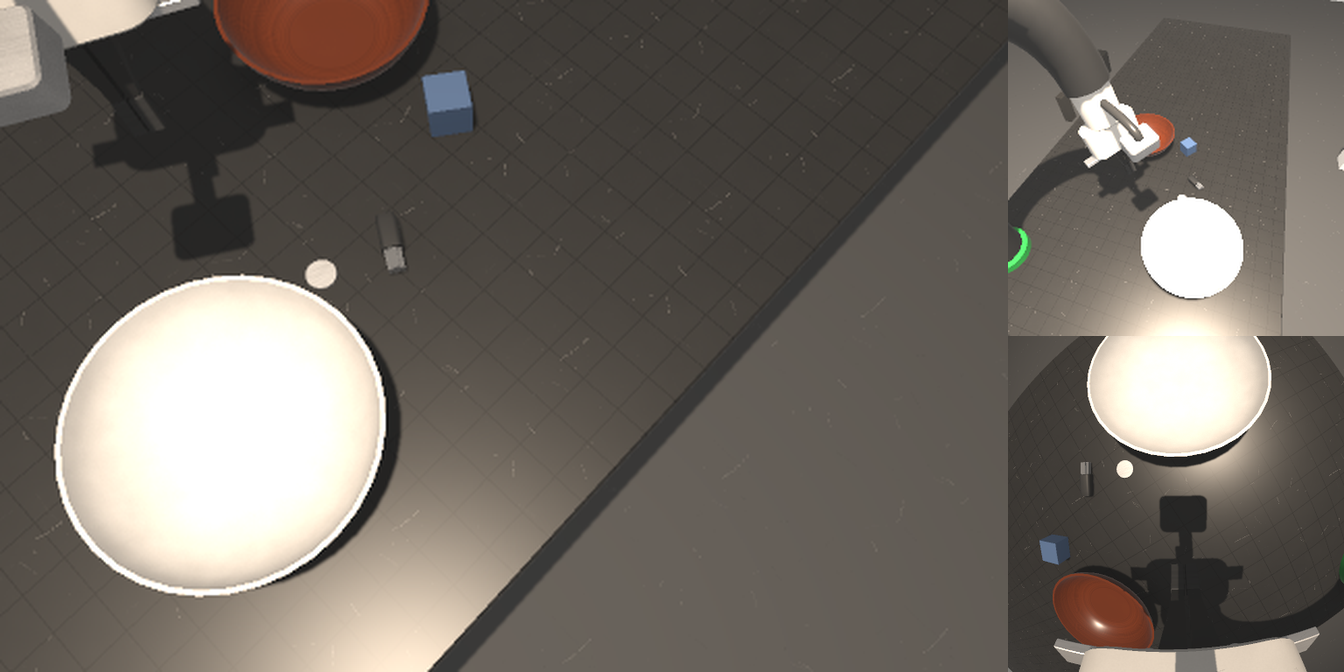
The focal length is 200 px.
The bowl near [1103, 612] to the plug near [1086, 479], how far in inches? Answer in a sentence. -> A string stretched from the bowl near [1103, 612] to the plug near [1086, 479] would measure 7.9 in.
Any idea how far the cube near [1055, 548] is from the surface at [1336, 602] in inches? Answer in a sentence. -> The estimated distance from the surface at [1336, 602] to the cube near [1055, 548] is 17.2 in.
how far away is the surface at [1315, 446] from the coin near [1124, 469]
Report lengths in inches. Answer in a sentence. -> The distance of the coin near [1124, 469] from the surface at [1315, 446] is about 9.3 in.
